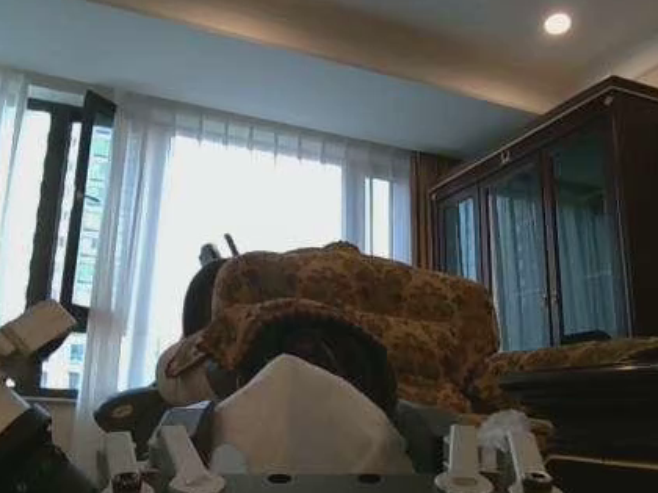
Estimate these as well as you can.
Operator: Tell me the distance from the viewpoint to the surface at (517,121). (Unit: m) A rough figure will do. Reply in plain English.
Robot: The camera is 3.9 meters from the surface at (517,121).
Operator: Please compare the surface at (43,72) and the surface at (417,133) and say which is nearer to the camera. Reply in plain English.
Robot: The surface at (43,72) is nearer.
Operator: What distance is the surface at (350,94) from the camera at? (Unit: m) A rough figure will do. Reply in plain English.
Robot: Maybe 3.7 meters.
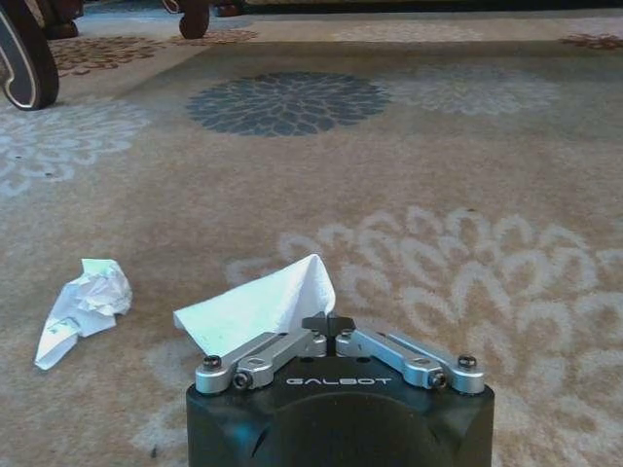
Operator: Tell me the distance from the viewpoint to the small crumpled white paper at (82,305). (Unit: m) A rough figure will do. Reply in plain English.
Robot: The camera is 0.3 meters from the small crumpled white paper at (82,305).
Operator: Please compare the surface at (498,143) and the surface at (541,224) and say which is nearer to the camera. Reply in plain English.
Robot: The surface at (541,224) is nearer.
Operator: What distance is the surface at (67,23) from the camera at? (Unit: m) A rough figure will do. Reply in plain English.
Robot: Maybe 1.3 meters.
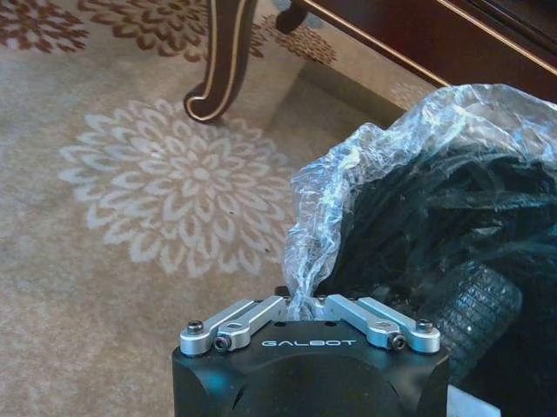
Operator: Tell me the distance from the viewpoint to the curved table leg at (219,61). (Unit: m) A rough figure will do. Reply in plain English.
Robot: The camera is 0.6 meters from the curved table leg at (219,61).
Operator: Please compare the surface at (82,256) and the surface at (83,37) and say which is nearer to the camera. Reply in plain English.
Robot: The surface at (82,256) is nearer.
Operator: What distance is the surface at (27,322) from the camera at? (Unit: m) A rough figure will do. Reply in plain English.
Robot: Maybe 0.4 meters.
